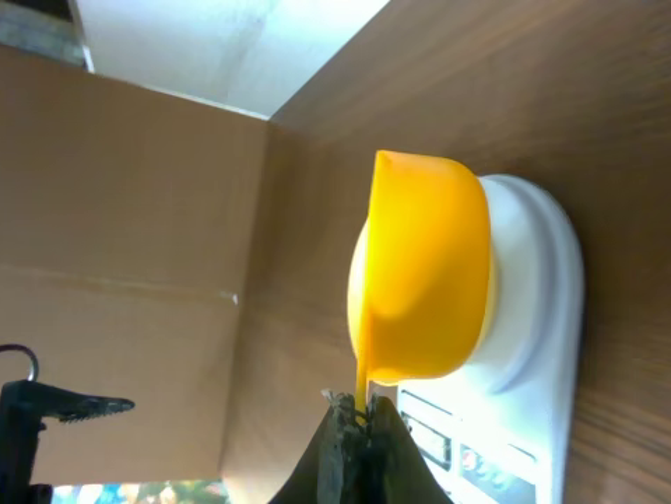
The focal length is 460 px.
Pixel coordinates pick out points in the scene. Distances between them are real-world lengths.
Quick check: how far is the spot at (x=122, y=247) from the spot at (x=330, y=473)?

~99.9 cm

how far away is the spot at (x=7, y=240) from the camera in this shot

~89.5 cm

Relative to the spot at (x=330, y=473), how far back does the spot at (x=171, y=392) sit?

~92.9 cm

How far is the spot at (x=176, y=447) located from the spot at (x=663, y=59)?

~105.8 cm

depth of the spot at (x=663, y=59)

~22.2 cm

